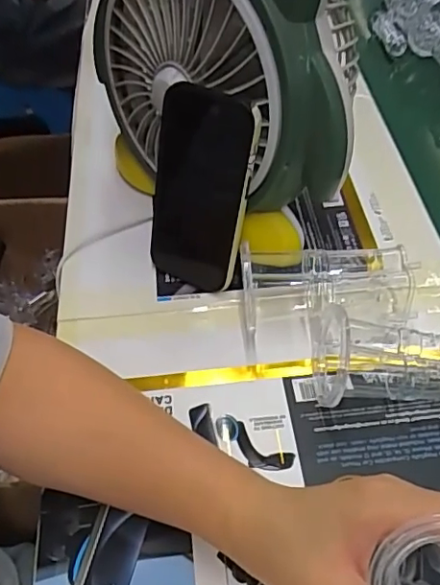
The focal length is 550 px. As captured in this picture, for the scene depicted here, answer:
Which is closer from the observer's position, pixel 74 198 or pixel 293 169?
pixel 293 169

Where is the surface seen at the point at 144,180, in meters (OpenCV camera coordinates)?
(-0.073, -0.105, 0.543)

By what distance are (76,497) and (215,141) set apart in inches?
11.61

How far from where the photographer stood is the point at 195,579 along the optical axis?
0.316 meters

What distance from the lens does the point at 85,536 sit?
13.20 inches

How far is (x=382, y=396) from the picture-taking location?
15.15 inches

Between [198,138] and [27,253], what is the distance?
0.440 metres

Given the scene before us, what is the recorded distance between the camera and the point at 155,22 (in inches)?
16.98

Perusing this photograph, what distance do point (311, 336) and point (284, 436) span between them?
3.21 inches

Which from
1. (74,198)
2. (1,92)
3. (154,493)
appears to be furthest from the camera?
(1,92)

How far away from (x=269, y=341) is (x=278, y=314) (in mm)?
23

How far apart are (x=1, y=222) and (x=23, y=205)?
1.83 inches

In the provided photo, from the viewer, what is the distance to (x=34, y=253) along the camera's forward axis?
0.809 metres

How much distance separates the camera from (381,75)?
2.474ft

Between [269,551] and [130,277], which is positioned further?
[130,277]

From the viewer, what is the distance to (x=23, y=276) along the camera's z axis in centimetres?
81.8

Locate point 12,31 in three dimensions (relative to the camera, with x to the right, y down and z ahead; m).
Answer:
(-0.416, -0.517, 1.160)

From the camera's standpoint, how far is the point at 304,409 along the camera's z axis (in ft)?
1.288

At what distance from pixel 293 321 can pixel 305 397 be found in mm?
60

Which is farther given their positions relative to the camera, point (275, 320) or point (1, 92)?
point (1, 92)

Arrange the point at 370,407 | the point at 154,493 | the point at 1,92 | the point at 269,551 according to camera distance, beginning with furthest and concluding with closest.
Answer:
the point at 1,92
the point at 370,407
the point at 154,493
the point at 269,551

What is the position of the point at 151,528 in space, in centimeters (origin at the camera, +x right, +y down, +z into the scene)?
(-4.3, 15.0, 33.5)

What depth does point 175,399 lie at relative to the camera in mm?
400
